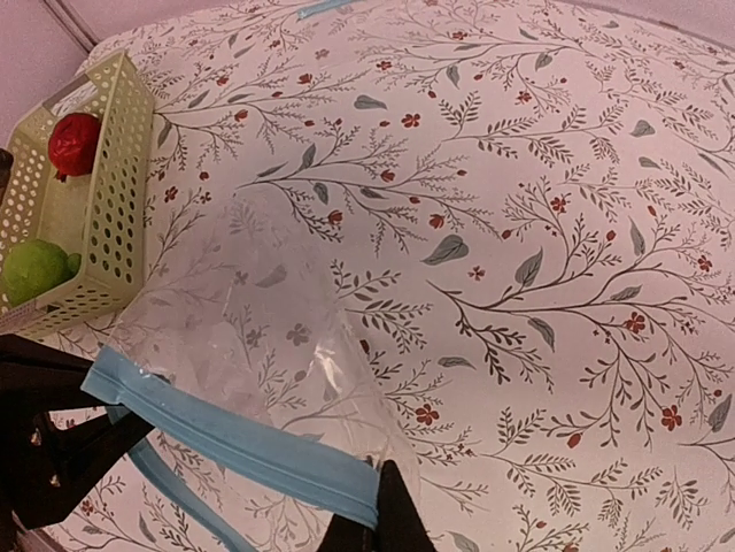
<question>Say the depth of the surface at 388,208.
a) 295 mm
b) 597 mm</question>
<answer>a</answer>
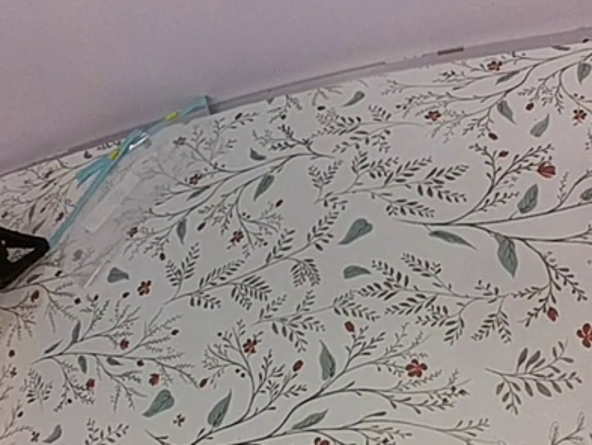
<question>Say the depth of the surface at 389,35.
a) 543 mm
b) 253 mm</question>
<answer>a</answer>
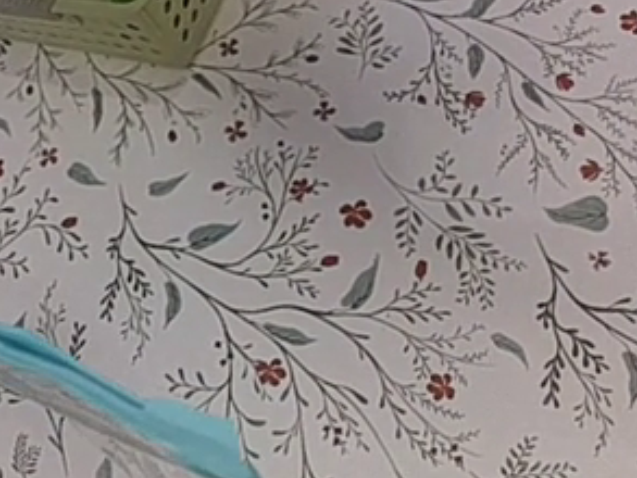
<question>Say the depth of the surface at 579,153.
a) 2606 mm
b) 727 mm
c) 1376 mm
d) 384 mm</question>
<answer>d</answer>
